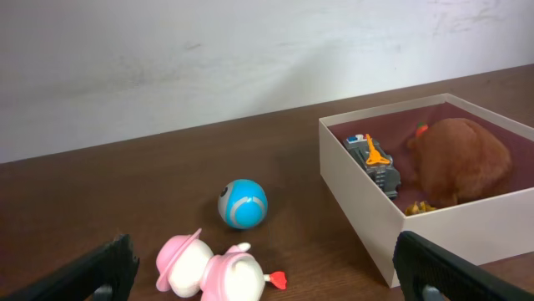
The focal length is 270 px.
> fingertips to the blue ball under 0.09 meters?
nope
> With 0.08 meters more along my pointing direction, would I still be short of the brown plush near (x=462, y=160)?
yep
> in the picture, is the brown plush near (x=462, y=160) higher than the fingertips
yep
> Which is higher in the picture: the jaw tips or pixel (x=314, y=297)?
the jaw tips
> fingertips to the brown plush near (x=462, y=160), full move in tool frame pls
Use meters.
0.213 meters to the right / 0.065 meters down / 0.189 meters forward
